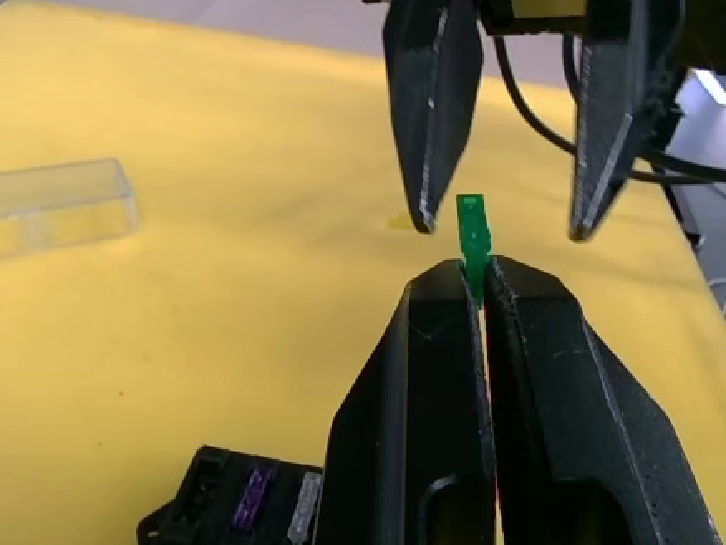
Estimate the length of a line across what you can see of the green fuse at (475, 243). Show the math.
Physical size ≈ 1.7 cm
Edges: (470, 195), (482, 305)
Size in the image = √((482 − 470)² + (305 − 195)²) = 111 px
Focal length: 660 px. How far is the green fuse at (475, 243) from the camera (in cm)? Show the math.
Distance = focal length × physical size ÷ size in the image = 660 × 1.7 ÷ 111 = 10.1 cm
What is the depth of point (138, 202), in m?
0.320
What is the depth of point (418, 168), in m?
0.111
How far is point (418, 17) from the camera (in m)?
0.124
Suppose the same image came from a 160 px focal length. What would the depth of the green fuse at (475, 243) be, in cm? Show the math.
Distance = focal length × physical size ÷ size in the image = 160 × 1.7 ÷ 111 = 2.5 cm
